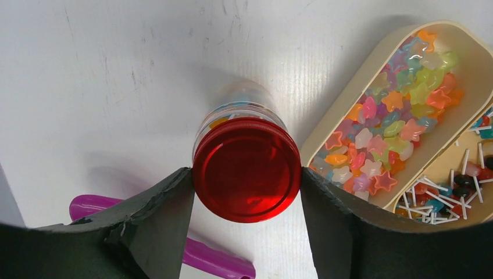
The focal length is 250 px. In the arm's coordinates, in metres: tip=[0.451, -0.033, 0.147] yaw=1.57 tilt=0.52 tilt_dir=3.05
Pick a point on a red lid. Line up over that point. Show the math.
Red lid: at (247, 165)
Where the gripper would land: (247, 173)
Offset right in the picture ≈ 0.000 m
Offset up in the picture ≈ 0.011 m
Picture right, in the arm's axes = (cos(yaw), sin(yaw)) = (cos(1.57), sin(1.57)) = (0.001, 1.000)
Picture up, in the arm's axes = (-sin(yaw), cos(yaw)) = (-1.000, 0.001)
Move = offset right * picture right + offset up * picture up = 0.000 * (0.001, 1.000) + 0.011 * (-1.000, 0.001) = (-0.011, 0.000) m
New position = tip + move = (0.451, -0.033) + (-0.011, 0.000) = (0.440, -0.033) m
Length of the move = sqrt((-0.011)^2 + 0.000^2) = 0.011 m
Lined up before moving (within 0.02 m)? 0.011 < 0.02, so yes
